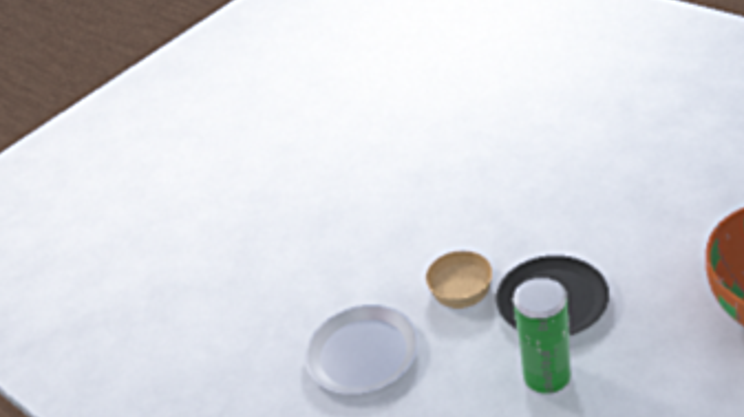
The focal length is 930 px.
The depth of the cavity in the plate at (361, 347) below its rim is 9 mm.
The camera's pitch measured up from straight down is 50 degrees.
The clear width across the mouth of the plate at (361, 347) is 127 mm.
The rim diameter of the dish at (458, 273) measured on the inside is 79 mm.
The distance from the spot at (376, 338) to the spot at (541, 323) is 249 mm.
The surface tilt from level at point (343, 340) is 1 degree.
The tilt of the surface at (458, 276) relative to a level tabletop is 1 degree.
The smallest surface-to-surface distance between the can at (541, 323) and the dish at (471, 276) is 108 mm.
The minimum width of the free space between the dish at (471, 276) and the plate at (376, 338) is 41 mm.
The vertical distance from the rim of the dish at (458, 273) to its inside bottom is 18 mm.
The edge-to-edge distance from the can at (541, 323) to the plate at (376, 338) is 123 mm.
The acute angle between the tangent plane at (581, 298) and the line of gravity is 89 degrees.
